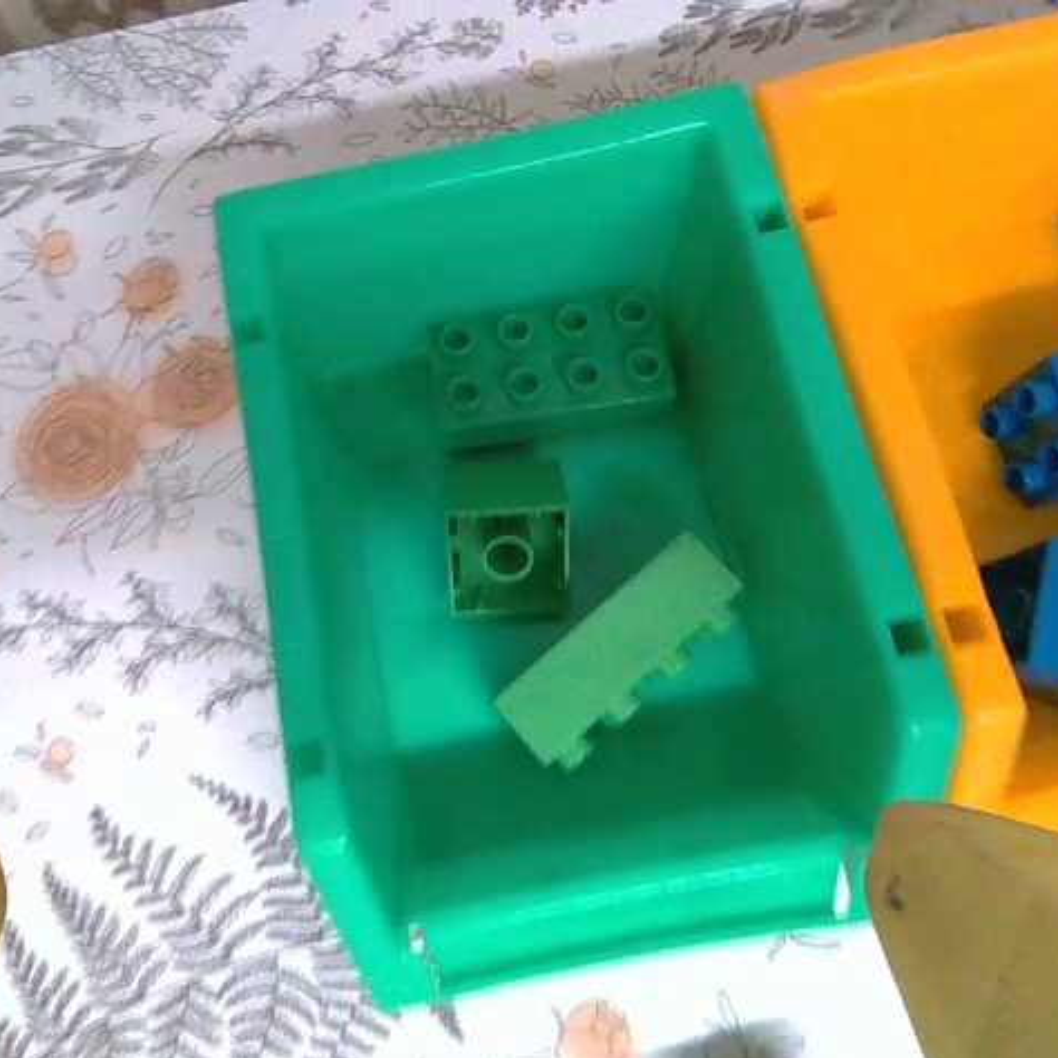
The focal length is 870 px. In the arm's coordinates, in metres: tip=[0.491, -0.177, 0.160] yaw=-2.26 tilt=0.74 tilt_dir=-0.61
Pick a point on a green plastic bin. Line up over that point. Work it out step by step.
Green plastic bin: pixel (469, 869)
Going straight down, the gripper lands at: (470, 818)
Error right in the image ≈ 0.000 m
Error up in the image ≈ -0.011 m
Image right, in the arm's axes = (cos(yaw), sin(yaw)) = (cos(-2.26), sin(-2.26)) = (-0.636, -0.772)
Image up, in the arm's axes = (-sin(yaw), cos(yaw)) = (0.772, -0.636)
Move = error right * image right + error up * image up = 0.000 * (-0.636, -0.772) + (-0.011) * (0.772, -0.636) = (-0.008, 0.007) m
New position = tip + move = (0.491, -0.177) + (-0.008, 0.007) = (0.483, -0.170) m
Length of the move = sqrt((-0.008)^2 + 0.007^2) = 0.011 m
Lined up to begin with (within 0.02 m)? 0.011 < 0.02, so yes
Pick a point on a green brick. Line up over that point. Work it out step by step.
Green brick: pixel (679, 597)
Going straight down, the gripper lands at: (470, 818)
Error right in the image ≈ 0.052 m
Error up in the image ≈ 0.050 m
Image right, in the arm's axes = (cos(yaw), sin(yaw)) = (cos(-2.26), sin(-2.26)) = (-0.636, -0.772)
Image up, in the arm's axes = (-sin(yaw), cos(yaw)) = (0.772, -0.636)
Move = error right * image right + error up * image up = 0.052 * (-0.636, -0.772) + 0.050 * (0.772, -0.636) = (0.006, -0.072) m
New position = tip + move = (0.491, -0.177) + (0.006, -0.072) = (0.497, -0.249) m
Length of the move = sqrt(0.006^2 + (-0.072)^2) = 0.072 m
Lined up to begin with (within 0.02 m)? 0.072 >= 0.02, so no
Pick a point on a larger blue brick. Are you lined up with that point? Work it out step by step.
Larger blue brick: pixel (1056, 422)
Going straight down, the gripper lands at: (470, 818)
Error right in the image ≈ 0.150 m
Error up in the image ≈ 0.091 m
Image right, in the arm's axes = (cos(yaw), sin(yaw)) = (cos(-2.26), sin(-2.26)) = (-0.636, -0.772)
Image up, in the arm's axes = (-sin(yaw), cos(yaw)) = (0.772, -0.636)
Move = error right * image right + error up * image up = 0.150 * (-0.636, -0.772) + 0.091 * (0.772, -0.636) = (-0.025, -0.174) m
New position = tip + move = (0.491, -0.177) + (-0.025, -0.174) = (0.466, -0.351) m
Length of the move = sqrt((-0.025)^2 + (-0.174)^2) = 0.176 m
Lined up (within 0.02 m)? 0.176 >= 0.02, so no
